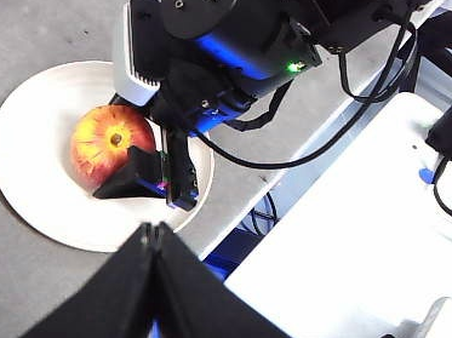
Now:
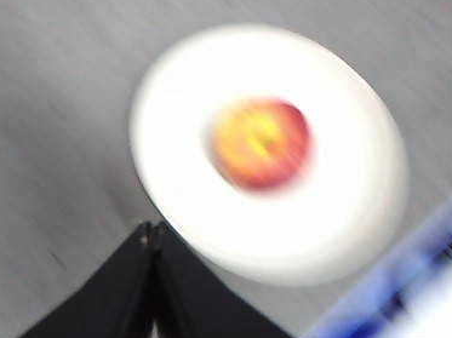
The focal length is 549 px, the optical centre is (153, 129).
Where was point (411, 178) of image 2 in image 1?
[229, 175]
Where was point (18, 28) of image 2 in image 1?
out of view
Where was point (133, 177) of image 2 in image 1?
out of view
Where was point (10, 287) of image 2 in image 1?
out of view
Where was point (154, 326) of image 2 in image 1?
on the gripper
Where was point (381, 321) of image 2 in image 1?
hidden
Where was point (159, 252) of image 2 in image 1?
on the gripper
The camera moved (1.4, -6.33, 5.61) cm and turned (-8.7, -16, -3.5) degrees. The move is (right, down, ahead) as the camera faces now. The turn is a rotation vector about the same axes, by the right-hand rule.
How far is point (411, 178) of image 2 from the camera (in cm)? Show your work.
In image 1: (229, 175)
Lens distortion: small
Corrected for the turn = (229, 175) rotated by (8.7, 16, 3.5) degrees = (395, 101)
Parallax in y = 101 - 178 = -77 px
Pixels from centre = 101 - 129 = -28 px
Depth = (focal length · move down - pixels from centre · move ahead) / parallax = (549 · (-6.33) - (-28) · 5.61) / (-77) = (-3475.17 - (-157.08)) / (-77) = -3318.09 / (-77) = 43.1 cm
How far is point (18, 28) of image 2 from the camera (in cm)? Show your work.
In image 1: out of view, so can't triangulate
Depth by eye ≈ 50.5 cm
